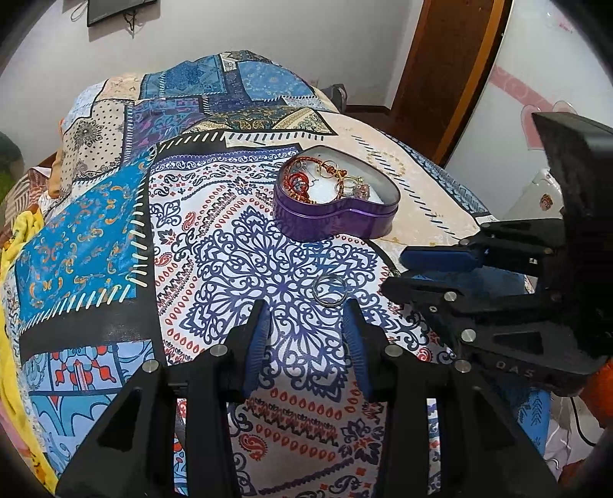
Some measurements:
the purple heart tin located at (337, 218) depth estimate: 168 millimetres
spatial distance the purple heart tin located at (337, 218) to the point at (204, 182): 121 millimetres
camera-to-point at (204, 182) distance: 189 millimetres
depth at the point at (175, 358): 112 millimetres
